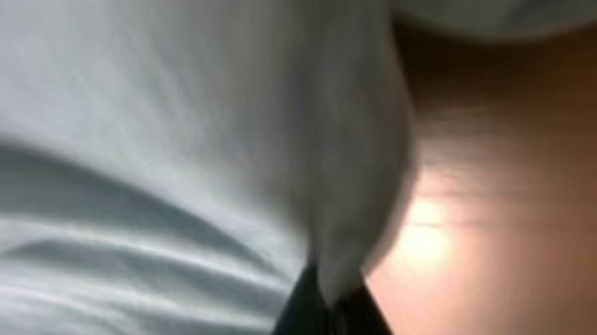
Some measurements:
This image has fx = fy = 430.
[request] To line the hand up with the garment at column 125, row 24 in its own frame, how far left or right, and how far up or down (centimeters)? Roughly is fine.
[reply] Left: 5 cm, then up: 5 cm
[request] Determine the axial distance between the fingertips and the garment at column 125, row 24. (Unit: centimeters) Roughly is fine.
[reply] 5 cm
